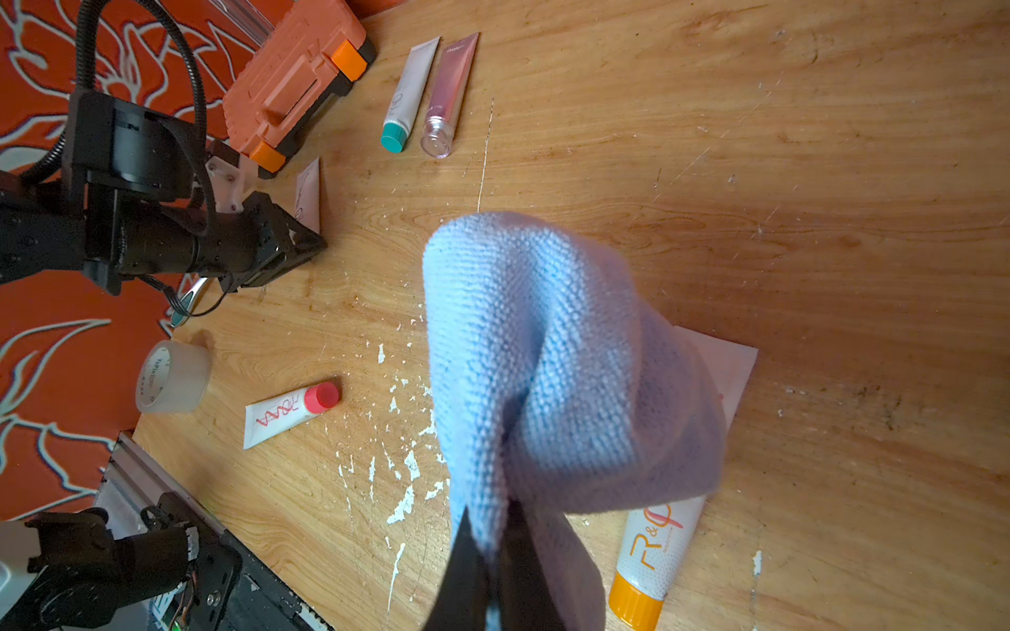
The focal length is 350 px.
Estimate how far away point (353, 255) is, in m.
0.44
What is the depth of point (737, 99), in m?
0.28
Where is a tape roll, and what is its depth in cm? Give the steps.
Position in the image: (172, 377)
Opposite edges: (140, 373), (207, 386)
Size in the image = sqrt((207 - 140)^2 + (386 - 373)^2) = 68 px
Physical size ≈ 9.9 cm
Distance = focal length * physical size / size in the image = 350 * 9.9 / 68 = 51.0 cm
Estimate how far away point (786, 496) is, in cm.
20.6
